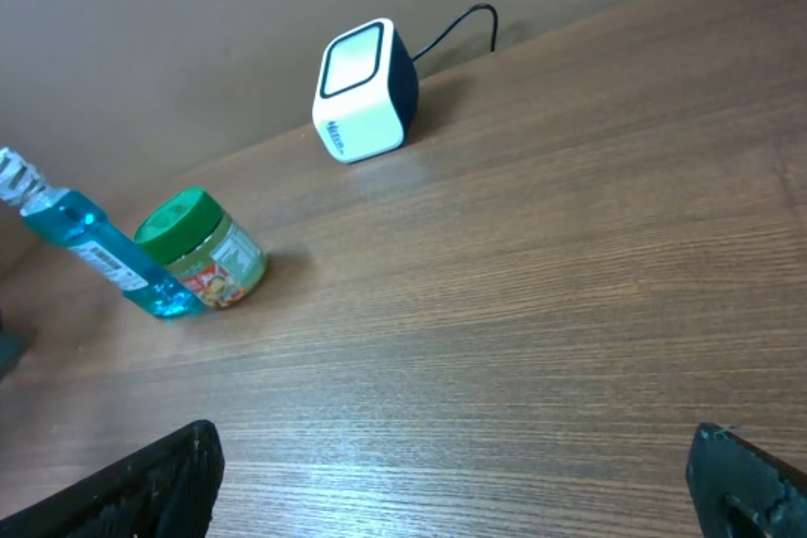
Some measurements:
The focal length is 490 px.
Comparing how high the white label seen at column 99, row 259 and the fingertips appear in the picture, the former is higher.
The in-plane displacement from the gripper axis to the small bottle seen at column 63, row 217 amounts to 30.1 cm left and 4.6 cm down.
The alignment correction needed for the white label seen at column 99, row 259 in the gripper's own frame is 29.4 cm left and 8.6 cm down.
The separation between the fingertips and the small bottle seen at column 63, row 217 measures 41.1 cm.
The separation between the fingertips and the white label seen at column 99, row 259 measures 42.0 cm.
